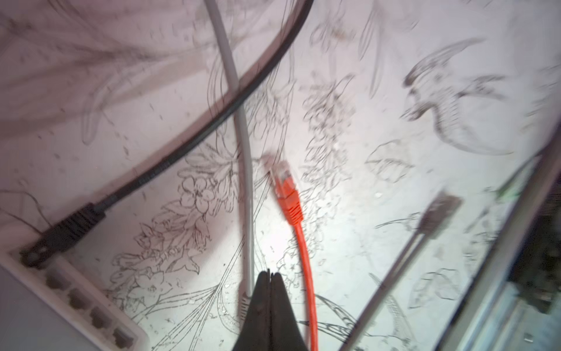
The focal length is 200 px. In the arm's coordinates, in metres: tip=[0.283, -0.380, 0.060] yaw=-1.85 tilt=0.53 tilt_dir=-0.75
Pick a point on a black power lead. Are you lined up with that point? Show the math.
Black power lead: pixel (61, 237)
Going straight down, the gripper lands at: (251, 251)
Error right in the image ≈ -0.102 m
Error up in the image ≈ 0.019 m
Image right, in the arm's axes = (cos(yaw), sin(yaw)) = (cos(-1.85), sin(-1.85)) = (-0.276, -0.961)
Image up, in the arm's axes = (-sin(yaw), cos(yaw)) = (0.961, -0.276)
Move = error right · image right + error up · image up = -0.102 · (-0.276, -0.961) + 0.019 · (0.961, -0.276) = (0.046, 0.093) m
Target = tip + move = (0.283, -0.380) + (0.046, 0.093) = (0.329, -0.287) m
Length of the move = √(0.046² + 0.093²) = 0.104 m
Lined up (within 0.02 m)? 0.104 ≥ 0.02, so no
